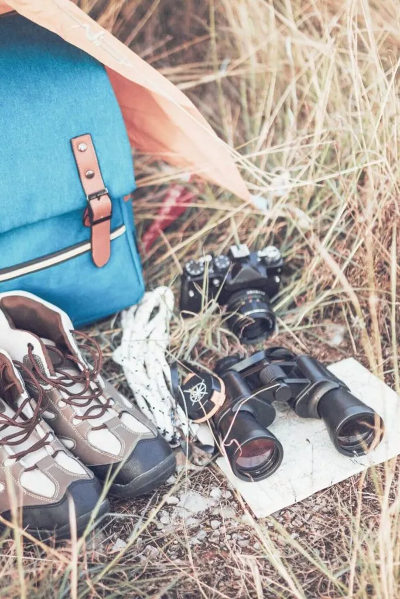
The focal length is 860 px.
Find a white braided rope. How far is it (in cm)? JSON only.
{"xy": [151, 362], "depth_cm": 101.9}
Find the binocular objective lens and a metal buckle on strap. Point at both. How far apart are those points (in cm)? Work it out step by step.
Binocular objective lens: at (256, 454), depth ≈ 93.4 cm
Metal buckle on strap: at (91, 207), depth ≈ 97.9 cm
Difference in the image plane ≈ 33.1 cm
Depth difference = 97.9 - 93.4 = 4.5 cm
Total distance = √(difference in the image plane² + depth difference²) = √(33.1² + 4.5²) = 33.4 cm
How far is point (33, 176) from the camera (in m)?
0.938
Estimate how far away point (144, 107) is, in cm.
105.3
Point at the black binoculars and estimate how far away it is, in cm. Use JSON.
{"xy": [298, 395], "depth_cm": 95.4}
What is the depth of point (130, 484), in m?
0.889
